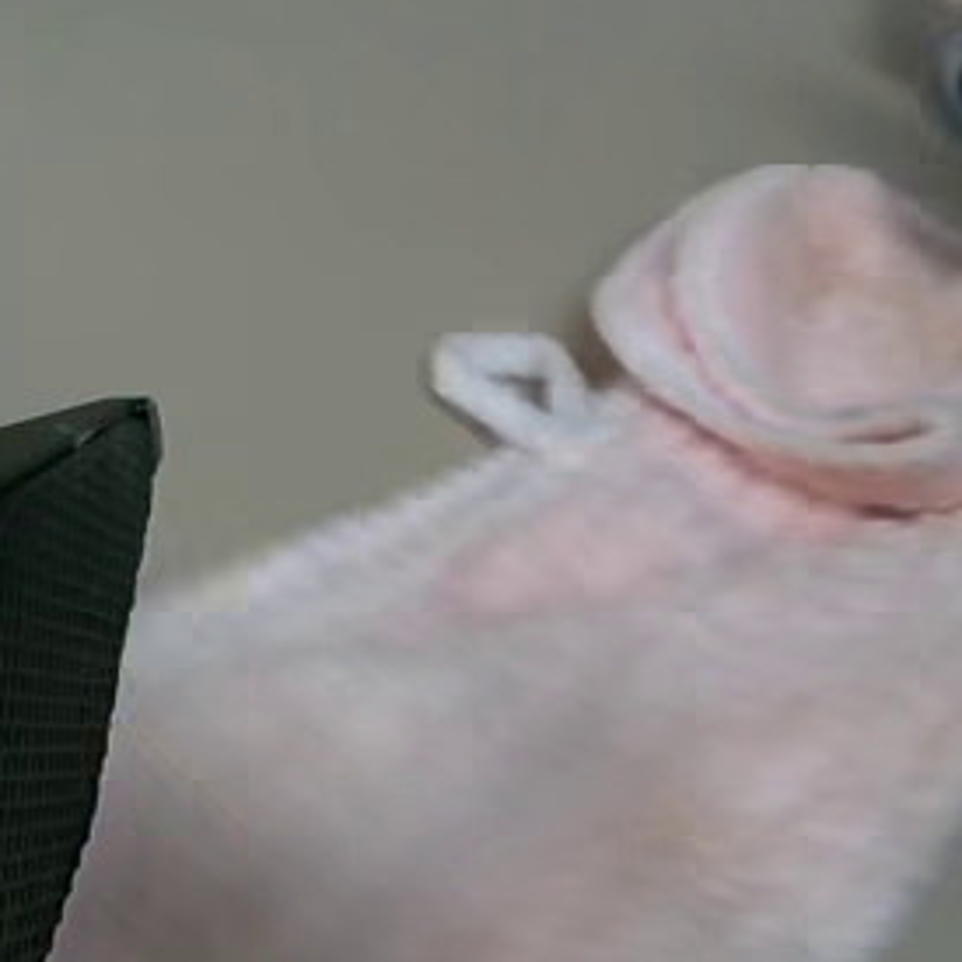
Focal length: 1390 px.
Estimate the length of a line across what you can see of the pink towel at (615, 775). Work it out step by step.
Real span ~ 12.0 cm
Endpoints: (269, 553), (881, 947)
Span in the image = sqrt((881 - 269)**2 + (947 - 553)**2) = 728 px
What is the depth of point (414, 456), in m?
0.29
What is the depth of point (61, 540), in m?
0.08
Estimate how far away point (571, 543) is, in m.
0.26
